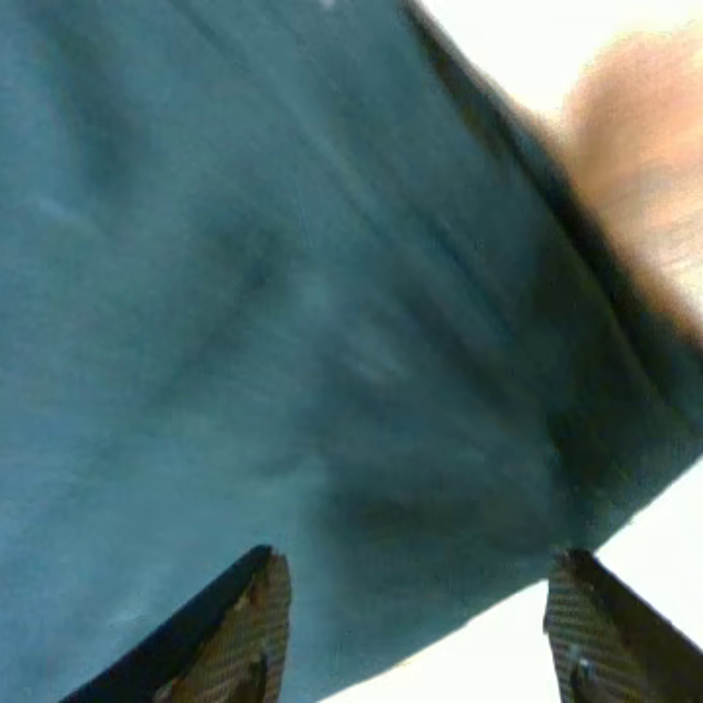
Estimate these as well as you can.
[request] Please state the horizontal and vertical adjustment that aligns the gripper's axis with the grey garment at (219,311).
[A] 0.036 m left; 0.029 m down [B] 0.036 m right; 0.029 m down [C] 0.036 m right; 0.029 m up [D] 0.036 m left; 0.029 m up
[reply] D
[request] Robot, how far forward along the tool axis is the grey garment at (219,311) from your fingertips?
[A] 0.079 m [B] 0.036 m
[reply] B
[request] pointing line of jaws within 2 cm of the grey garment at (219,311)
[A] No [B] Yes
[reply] A
